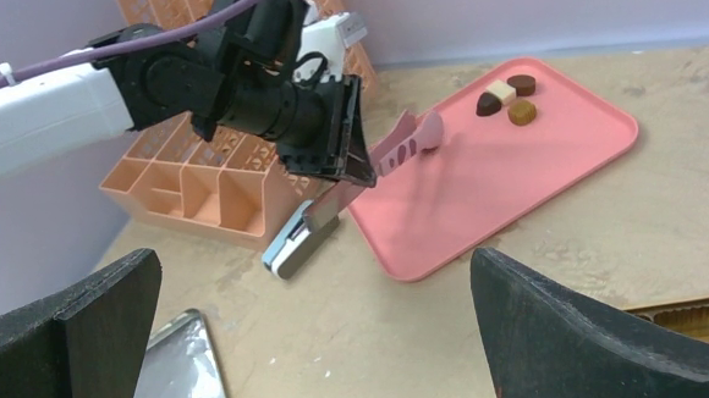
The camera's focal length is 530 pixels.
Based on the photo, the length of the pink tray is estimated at thirty-one centimetres.
